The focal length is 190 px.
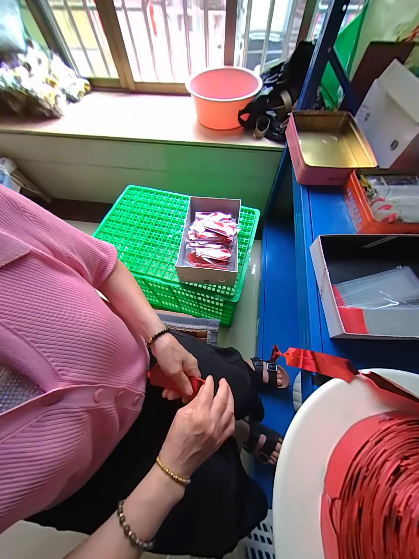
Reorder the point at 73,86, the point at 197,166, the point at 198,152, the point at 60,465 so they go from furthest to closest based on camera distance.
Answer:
the point at 73,86, the point at 197,166, the point at 198,152, the point at 60,465

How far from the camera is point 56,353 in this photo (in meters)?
0.19

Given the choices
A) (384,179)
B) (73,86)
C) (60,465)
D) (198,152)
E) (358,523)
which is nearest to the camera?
(60,465)

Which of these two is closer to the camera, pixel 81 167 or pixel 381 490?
pixel 381 490

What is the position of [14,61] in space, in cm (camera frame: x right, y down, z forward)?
(-106.9, -119.1, 105.2)

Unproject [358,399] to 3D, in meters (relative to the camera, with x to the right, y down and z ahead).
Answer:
(0.243, 0.197, 0.314)

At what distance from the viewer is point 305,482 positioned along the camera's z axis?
0.882 ft

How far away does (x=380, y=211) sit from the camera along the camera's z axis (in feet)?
1.44

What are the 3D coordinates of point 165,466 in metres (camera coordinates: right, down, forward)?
(-0.058, 0.248, 0.255)

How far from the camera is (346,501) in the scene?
235mm

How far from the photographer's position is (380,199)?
0.45 metres

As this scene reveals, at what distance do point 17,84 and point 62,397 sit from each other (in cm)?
166.9

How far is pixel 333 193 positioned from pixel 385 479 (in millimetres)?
607

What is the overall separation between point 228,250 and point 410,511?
0.62 metres

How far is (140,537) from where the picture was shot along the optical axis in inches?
8.63

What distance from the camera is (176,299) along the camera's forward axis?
2.953ft

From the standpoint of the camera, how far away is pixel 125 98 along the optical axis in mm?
1278

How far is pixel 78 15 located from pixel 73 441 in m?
2.17

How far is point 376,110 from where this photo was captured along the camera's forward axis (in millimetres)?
585

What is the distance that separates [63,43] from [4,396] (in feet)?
7.15

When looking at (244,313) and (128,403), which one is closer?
(128,403)

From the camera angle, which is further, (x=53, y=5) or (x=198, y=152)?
(x=53, y=5)

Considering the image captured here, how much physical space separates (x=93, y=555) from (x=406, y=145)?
97.7cm
